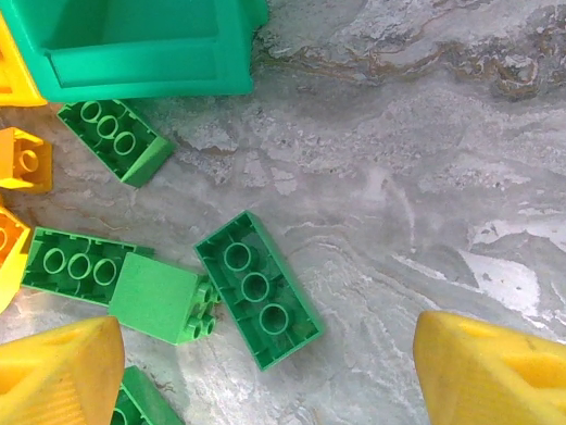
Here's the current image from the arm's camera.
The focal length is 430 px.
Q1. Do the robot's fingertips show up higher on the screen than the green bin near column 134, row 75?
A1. no

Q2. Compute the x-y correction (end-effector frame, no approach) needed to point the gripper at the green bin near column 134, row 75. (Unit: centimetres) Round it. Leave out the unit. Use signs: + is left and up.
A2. 7, 3

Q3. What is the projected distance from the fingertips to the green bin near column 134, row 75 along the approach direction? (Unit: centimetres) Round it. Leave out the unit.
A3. 15

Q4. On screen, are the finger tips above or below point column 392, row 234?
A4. below

